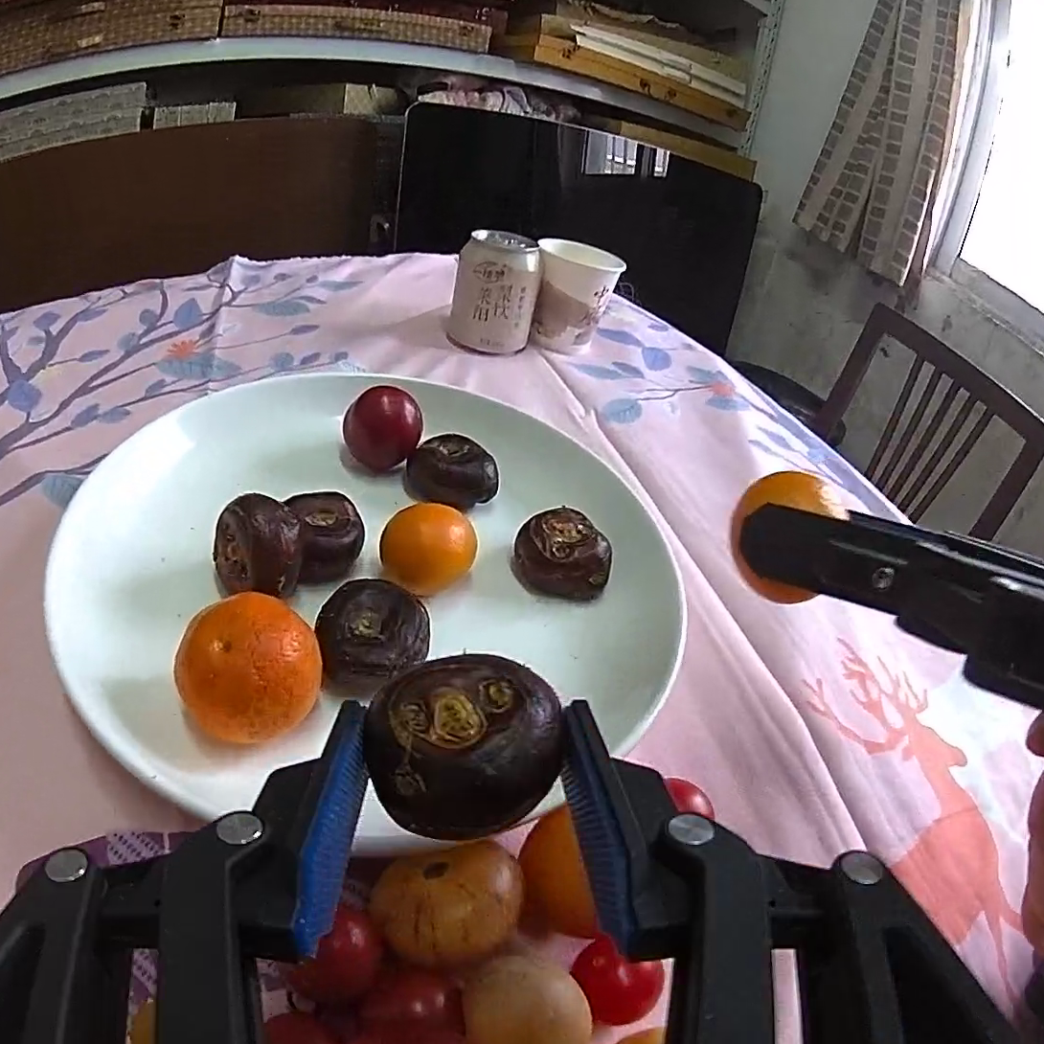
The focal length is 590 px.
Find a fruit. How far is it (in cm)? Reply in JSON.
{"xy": [463, 736], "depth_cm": 10.7}
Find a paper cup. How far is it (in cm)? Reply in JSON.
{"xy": [579, 273], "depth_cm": 40.6}
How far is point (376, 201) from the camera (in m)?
0.99
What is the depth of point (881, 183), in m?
0.86
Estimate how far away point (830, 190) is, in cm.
102.4
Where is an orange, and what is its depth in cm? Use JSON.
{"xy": [250, 662], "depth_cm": 16.1}
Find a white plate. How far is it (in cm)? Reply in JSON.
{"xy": [127, 571], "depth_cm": 21.6}
